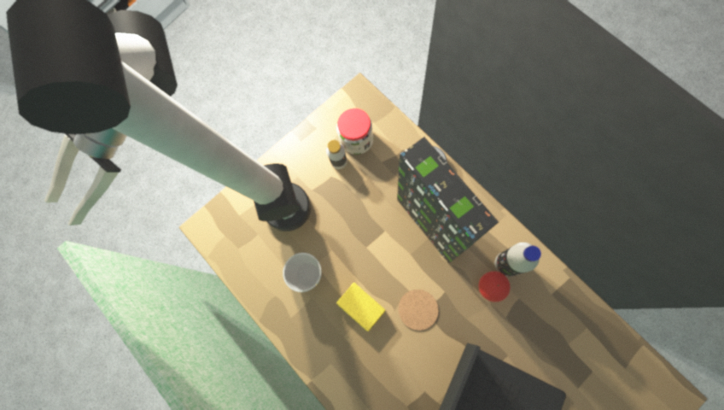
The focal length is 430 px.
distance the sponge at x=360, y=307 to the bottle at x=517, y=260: 13.6 inches
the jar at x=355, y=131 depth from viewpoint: 38.5 inches
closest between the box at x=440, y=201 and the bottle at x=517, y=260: the box
